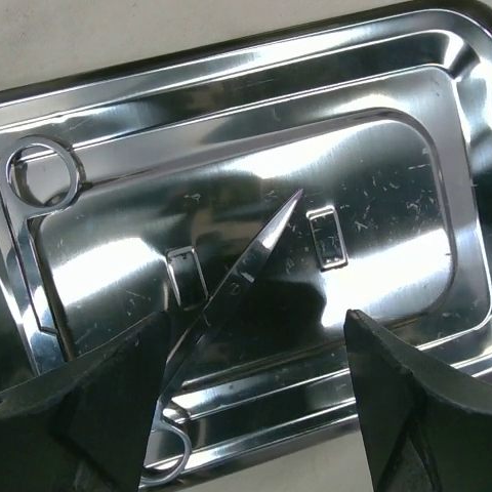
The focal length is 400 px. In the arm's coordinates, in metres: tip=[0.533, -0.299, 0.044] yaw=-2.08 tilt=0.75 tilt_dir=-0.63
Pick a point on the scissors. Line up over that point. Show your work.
Scissors: pixel (238, 281)
Going straight down, the gripper lands at: (255, 303)
Gap right in the image ≈ -0.007 m
Gap up in the image ≈ 0.010 m
Image right, in the arm's axes = (cos(yaw), sin(yaw)) = (cos(-2.08), sin(-2.08)) = (-0.487, -0.873)
Image up, in the arm's axes = (-sin(yaw), cos(yaw)) = (0.873, -0.487)
Move = gap right * image right + gap up * image up = -0.007 * (-0.487, -0.873) + 0.010 * (0.873, -0.487) = (0.012, 0.001) m
New position = tip + move = (0.533, -0.299) + (0.012, 0.001) = (0.545, -0.298) m
Length of the move = sqrt(0.012^2 + 0.001^2) = 0.012 m
Lined up to begin with (within 0.02 m)? 0.012 < 0.02, so yes
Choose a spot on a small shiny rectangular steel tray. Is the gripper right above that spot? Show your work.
Small shiny rectangular steel tray: pixel (391, 112)
Going straight down, the gripper lands at: (255, 303)
Gap right in the image ≈ 0.056 m
Gap up in the image ≈ 0.080 m
Image right, in the arm's axes = (cos(yaw), sin(yaw)) = (cos(-2.08), sin(-2.08)) = (-0.487, -0.873)
Image up, in the arm's axes = (-sin(yaw), cos(yaw)) = (0.873, -0.487)
Move = gap right * image right + gap up * image up = 0.056 * (-0.487, -0.873) + 0.080 * (0.873, -0.487) = (0.043, -0.088) m
New position = tip + move = (0.533, -0.299) + (0.043, -0.088) = (0.576, -0.387) m
Length of the move = sqrt(0.043^2 + (-0.088)^2) = 0.098 m
Lined up (within 0.02 m)? 0.098 >= 0.02, so no
